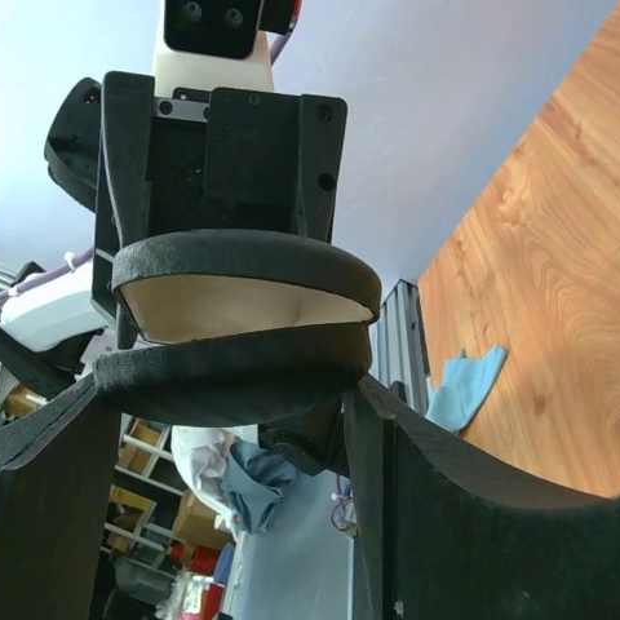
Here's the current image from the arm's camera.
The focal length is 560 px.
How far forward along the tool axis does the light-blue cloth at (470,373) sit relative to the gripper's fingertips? 195 mm
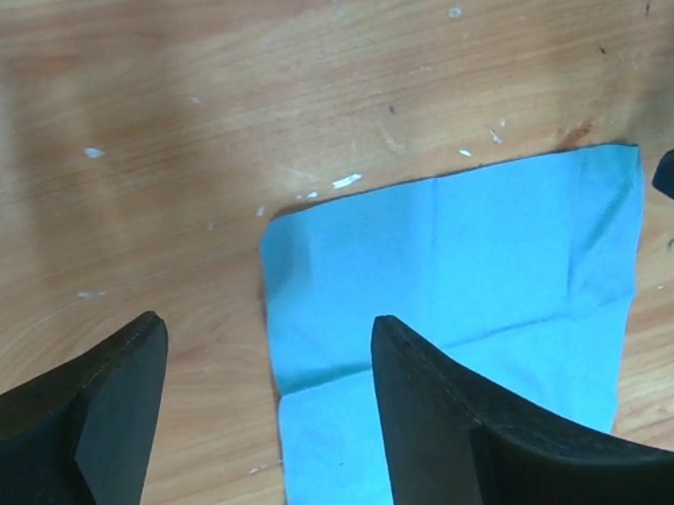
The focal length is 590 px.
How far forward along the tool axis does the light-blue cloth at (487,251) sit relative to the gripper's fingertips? 42 mm
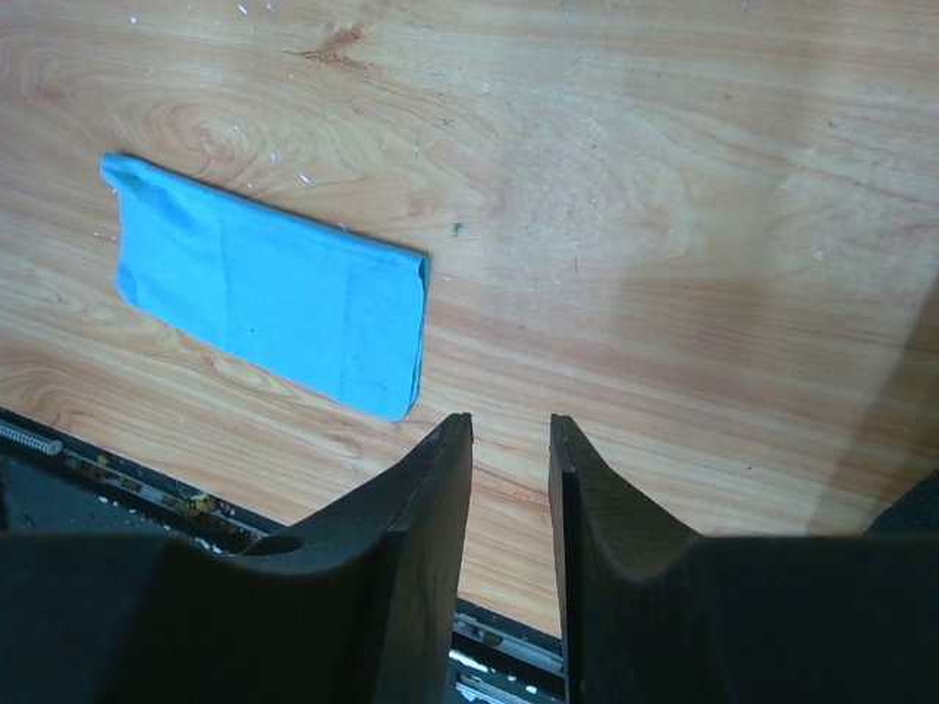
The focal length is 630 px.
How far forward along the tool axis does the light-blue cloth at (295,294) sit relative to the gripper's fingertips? 84 mm
